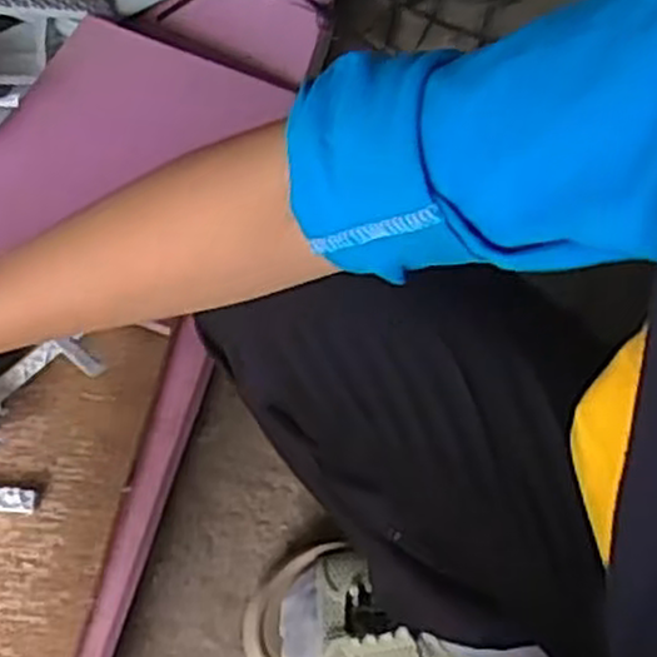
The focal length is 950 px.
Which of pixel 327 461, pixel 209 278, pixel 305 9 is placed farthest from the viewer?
pixel 305 9

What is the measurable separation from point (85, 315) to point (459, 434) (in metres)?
0.183

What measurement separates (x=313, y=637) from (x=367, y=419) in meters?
0.283

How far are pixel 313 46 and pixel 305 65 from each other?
0.074ft

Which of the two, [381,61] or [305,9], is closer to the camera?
[381,61]

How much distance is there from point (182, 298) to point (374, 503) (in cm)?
18.0

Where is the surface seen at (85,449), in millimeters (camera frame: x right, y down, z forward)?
(-177, 87, 691)

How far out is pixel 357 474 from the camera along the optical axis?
0.487 metres

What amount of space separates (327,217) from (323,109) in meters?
0.039

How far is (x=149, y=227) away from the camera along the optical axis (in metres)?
0.370

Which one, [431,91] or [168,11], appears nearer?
[431,91]

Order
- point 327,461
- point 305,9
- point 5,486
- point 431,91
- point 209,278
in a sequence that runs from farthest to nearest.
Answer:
point 305,9 → point 5,486 → point 327,461 → point 209,278 → point 431,91

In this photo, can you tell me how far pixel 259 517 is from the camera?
758 mm

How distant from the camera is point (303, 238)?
359mm

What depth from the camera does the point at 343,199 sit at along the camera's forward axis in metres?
0.332

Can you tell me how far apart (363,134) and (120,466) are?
434 millimetres

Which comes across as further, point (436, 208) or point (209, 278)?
point (209, 278)

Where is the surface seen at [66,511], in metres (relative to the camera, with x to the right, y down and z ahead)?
(-0.183, 0.127, 0.670)

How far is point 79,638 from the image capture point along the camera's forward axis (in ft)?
2.084

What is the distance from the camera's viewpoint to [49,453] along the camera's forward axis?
2.266 ft

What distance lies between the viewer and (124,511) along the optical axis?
26.62 inches

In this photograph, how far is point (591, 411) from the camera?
0.356m

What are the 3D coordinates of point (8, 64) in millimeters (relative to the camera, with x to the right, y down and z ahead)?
(-294, -241, 832)
